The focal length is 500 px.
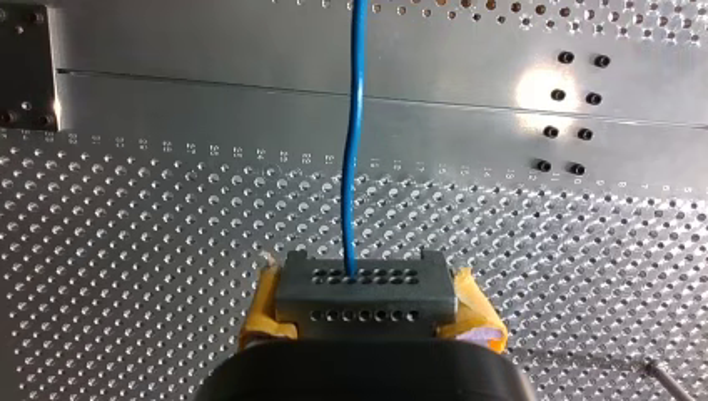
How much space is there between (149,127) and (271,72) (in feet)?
0.38

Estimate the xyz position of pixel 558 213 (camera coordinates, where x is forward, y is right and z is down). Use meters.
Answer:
(0.455, 0.183, -0.001)

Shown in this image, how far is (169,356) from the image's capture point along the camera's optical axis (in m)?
0.50

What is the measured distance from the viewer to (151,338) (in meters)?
0.49

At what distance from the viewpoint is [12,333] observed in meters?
0.49

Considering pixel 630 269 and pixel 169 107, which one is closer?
pixel 169 107

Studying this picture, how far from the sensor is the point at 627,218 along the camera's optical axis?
457mm

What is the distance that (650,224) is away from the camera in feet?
1.51

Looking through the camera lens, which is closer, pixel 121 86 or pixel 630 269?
pixel 121 86

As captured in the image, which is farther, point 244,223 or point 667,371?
point 667,371

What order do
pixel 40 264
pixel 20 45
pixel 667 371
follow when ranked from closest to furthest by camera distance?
1. pixel 20 45
2. pixel 40 264
3. pixel 667 371

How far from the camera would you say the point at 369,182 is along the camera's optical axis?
1.462ft

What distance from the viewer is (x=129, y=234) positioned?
0.46 meters

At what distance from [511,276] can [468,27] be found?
0.744 ft

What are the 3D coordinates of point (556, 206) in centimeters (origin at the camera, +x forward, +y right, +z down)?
(45.4, 18.1, -0.7)

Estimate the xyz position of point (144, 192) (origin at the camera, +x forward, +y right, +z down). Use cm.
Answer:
(44.8, -18.8, -1.9)

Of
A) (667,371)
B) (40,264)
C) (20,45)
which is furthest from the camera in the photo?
(667,371)

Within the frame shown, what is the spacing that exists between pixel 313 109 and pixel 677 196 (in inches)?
13.09

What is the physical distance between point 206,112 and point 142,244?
0.14 meters

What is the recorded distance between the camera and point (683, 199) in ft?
1.48

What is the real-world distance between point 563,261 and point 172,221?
1.186ft

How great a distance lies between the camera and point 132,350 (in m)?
0.50

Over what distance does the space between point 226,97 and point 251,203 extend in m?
0.09
